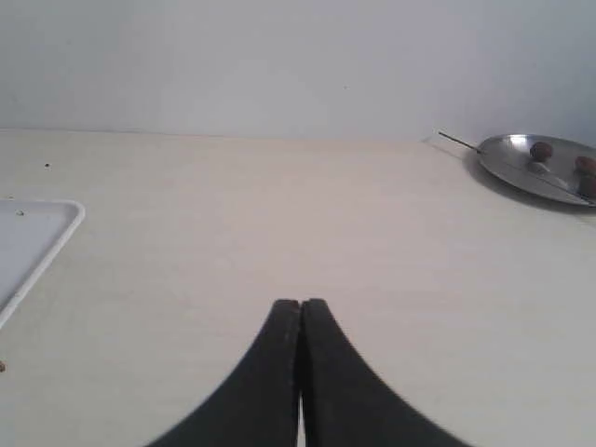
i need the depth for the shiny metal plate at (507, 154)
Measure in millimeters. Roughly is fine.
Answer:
Approx. 643 millimeters.
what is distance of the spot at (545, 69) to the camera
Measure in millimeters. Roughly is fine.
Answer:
Approx. 621 millimeters.
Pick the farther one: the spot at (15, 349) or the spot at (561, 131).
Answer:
The spot at (561, 131).
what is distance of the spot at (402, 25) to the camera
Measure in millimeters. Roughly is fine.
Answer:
Approx. 586 millimeters.
